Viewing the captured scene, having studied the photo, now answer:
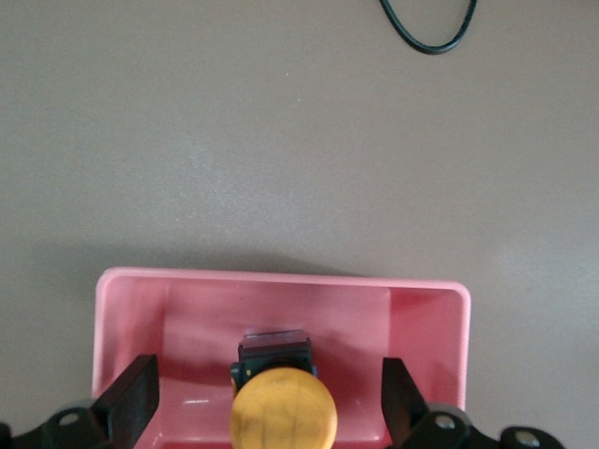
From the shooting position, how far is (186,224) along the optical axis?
0.211 m

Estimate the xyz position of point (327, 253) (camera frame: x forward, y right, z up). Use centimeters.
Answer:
(21.9, 1.6, -1.7)

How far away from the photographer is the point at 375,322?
218mm

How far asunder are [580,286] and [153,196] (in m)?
0.263

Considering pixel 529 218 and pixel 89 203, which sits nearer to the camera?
pixel 89 203

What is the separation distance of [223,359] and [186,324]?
2.8 centimetres

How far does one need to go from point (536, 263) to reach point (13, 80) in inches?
12.54

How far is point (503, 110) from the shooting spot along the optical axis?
234mm

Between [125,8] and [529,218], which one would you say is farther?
[529,218]

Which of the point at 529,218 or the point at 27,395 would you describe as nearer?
the point at 27,395

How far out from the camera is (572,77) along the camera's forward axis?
24.0cm

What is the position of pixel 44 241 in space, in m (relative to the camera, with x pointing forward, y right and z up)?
(0.202, -0.137, -0.009)

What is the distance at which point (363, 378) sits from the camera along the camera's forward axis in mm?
217

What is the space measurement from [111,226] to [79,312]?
0.050m

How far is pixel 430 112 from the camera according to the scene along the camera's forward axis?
0.228 m

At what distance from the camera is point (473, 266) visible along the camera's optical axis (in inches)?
8.99

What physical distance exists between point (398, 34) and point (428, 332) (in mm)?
172

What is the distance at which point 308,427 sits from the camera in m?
0.132

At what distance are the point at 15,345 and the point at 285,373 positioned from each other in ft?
0.517

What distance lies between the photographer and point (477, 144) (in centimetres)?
23.1

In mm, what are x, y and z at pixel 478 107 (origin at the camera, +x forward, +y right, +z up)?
(232, 109, 72)
